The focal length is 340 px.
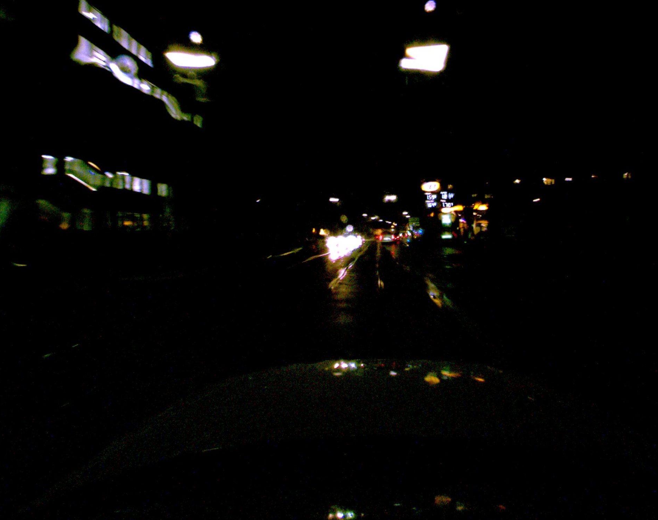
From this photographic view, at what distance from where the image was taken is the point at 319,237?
69.1 m

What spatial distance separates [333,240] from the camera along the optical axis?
5028 centimetres

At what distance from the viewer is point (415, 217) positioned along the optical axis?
58.8 m

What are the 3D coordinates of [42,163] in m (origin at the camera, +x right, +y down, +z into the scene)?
(-18.05, -6.23, 23.93)

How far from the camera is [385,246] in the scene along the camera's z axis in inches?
1941

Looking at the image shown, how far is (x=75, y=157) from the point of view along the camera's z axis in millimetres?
26318

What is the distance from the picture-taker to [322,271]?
14.5m

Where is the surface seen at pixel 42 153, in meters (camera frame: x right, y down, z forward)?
(-18.08, -6.81, 23.89)

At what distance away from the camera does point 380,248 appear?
162ft

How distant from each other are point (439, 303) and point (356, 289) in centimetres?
265

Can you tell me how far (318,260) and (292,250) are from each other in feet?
54.7

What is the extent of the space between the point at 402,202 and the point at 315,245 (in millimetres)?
19995

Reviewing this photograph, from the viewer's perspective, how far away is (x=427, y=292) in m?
8.79

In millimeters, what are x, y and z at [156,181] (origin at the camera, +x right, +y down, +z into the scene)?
(-16379, -7568, 34895)

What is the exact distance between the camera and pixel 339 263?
1855 cm
